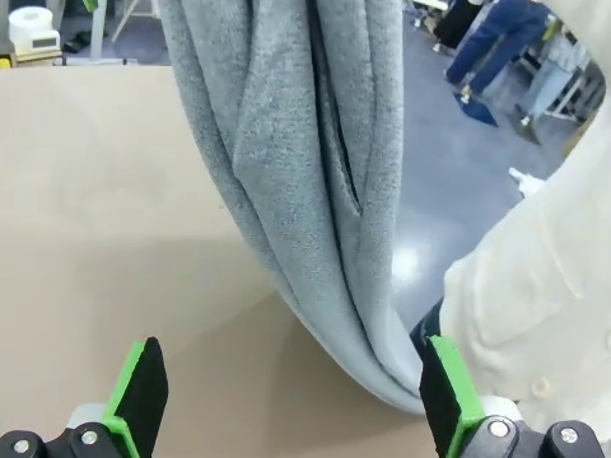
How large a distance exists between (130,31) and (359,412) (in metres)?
2.65

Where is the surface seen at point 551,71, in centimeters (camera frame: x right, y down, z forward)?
(188.1, -118.9, 303.1)

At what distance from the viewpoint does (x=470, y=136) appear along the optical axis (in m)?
2.88

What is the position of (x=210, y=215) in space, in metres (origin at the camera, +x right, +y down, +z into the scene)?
(-0.128, -0.018, 0.617)

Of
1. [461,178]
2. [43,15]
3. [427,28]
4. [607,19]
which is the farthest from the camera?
[427,28]

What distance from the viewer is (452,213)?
2.29 meters

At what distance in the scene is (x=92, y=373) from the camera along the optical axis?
0.42m

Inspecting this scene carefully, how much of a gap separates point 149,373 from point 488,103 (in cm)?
368.3

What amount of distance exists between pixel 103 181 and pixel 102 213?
0.06 m

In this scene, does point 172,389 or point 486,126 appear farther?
point 486,126

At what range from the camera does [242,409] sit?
456mm

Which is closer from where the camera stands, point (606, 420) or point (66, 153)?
point (606, 420)

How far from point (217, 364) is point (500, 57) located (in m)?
3.26

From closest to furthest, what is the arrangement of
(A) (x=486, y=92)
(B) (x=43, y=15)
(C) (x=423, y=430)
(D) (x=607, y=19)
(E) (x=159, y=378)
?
(E) (x=159, y=378) < (D) (x=607, y=19) < (C) (x=423, y=430) < (B) (x=43, y=15) < (A) (x=486, y=92)

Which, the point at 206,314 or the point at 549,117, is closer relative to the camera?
the point at 206,314

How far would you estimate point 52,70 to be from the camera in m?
0.72

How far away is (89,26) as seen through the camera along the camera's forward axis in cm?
232.1

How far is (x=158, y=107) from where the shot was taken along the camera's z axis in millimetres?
738

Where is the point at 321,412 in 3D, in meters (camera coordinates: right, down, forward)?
(0.018, 0.202, 0.481)

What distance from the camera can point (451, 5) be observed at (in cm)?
351.4

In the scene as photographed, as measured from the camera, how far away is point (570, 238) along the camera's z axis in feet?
1.50

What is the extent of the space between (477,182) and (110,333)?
8.039 feet

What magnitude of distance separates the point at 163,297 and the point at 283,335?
0.15 meters
